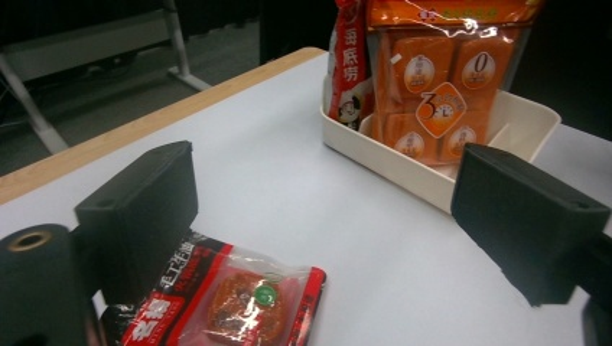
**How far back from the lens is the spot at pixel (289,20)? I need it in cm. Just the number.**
146.9

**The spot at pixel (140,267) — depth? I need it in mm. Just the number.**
66

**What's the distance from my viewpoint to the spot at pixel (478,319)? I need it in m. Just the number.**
0.259

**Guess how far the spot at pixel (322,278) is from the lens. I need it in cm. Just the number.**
27.2

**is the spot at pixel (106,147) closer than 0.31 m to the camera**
no

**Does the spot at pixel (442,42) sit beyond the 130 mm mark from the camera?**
yes

